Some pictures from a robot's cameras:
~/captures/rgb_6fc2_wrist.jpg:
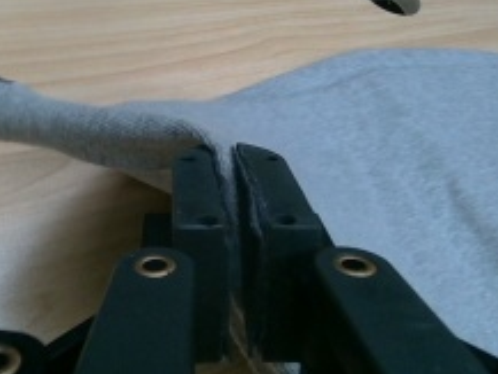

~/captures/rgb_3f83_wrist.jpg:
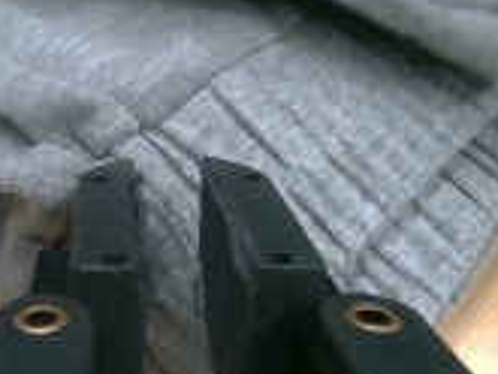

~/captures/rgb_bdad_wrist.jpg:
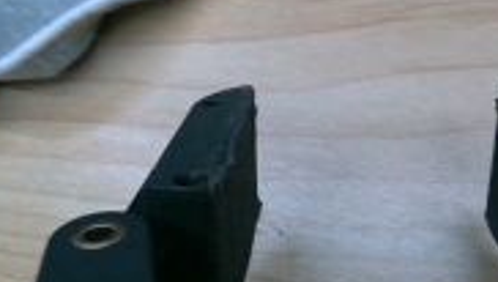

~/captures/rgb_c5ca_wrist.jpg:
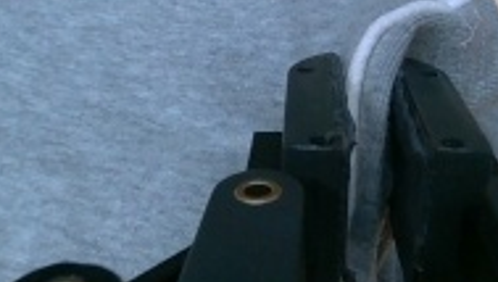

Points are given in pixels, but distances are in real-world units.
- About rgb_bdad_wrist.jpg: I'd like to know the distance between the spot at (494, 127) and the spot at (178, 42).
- approx 7.7 centimeters
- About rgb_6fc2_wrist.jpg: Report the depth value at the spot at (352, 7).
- 36.4 centimeters.
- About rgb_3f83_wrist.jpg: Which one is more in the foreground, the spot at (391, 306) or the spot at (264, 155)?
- Looks like the spot at (391, 306).
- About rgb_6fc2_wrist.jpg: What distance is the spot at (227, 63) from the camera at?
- That's 29.3 centimeters.
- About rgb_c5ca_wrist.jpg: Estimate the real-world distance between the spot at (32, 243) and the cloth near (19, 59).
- Straight line: 5.7 centimeters.
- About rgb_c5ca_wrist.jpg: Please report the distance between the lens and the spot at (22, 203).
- That's 12.6 centimeters.
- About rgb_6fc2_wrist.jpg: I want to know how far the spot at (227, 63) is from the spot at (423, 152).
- It comes to 12.0 centimeters.
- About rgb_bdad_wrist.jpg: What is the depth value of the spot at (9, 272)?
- 12.6 centimeters.
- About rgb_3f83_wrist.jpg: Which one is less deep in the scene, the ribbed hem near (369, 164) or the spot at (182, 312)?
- The spot at (182, 312), it seems.
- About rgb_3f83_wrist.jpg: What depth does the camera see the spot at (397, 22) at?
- Estimated at 14.4 centimeters.
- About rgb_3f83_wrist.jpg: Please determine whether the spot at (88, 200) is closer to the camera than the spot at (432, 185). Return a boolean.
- true
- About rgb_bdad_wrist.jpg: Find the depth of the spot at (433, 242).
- Around 11.2 centimeters.
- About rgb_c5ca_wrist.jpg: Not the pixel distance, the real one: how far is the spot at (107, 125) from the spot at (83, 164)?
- Around 1.1 centimeters, point to point.
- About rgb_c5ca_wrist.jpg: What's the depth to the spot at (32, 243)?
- Close to 11.8 centimeters.
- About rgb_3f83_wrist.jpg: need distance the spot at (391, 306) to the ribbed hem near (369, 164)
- Just about 5.6 centimeters.
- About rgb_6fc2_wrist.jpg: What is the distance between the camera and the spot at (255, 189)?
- Approximately 9.3 centimeters.
